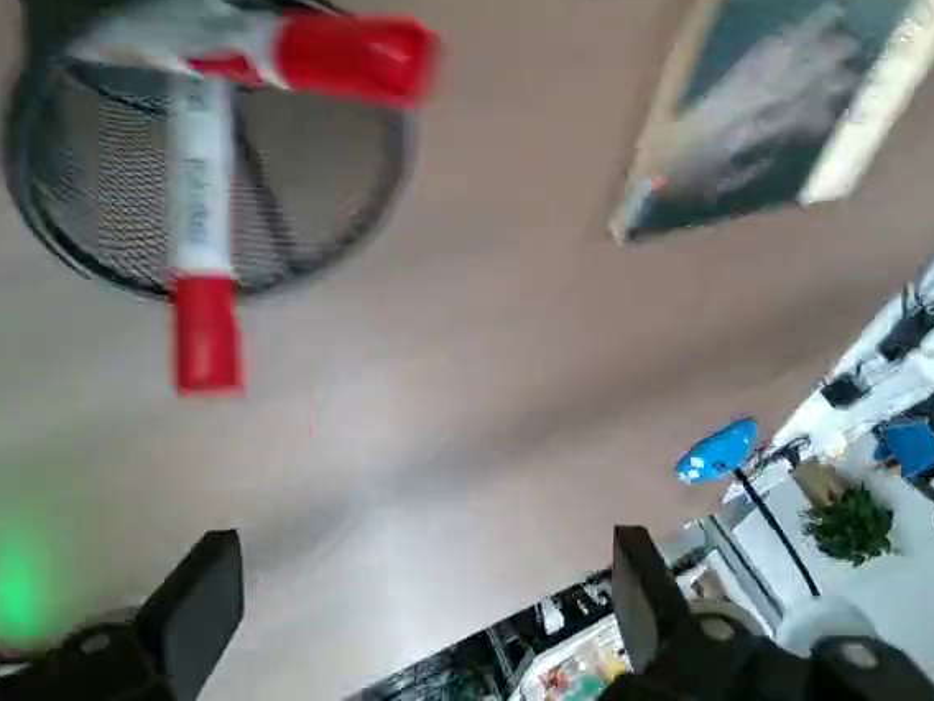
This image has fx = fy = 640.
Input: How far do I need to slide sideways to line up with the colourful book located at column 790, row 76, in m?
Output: right by 0.189m
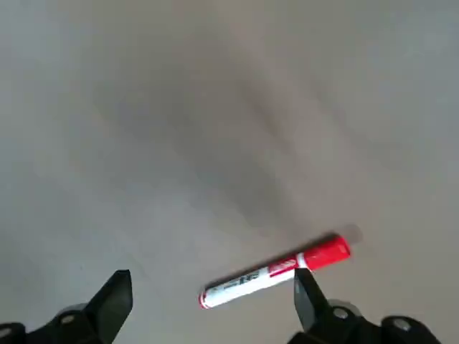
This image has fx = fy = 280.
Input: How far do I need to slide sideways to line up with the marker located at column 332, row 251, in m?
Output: right by 0.081m
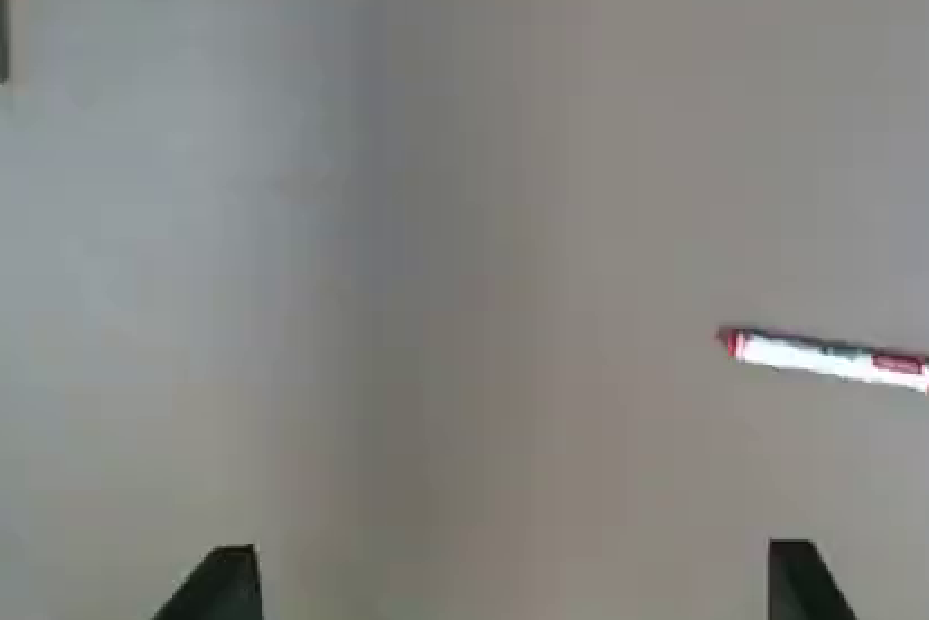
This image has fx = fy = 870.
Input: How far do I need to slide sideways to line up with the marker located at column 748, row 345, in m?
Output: right by 0.111m
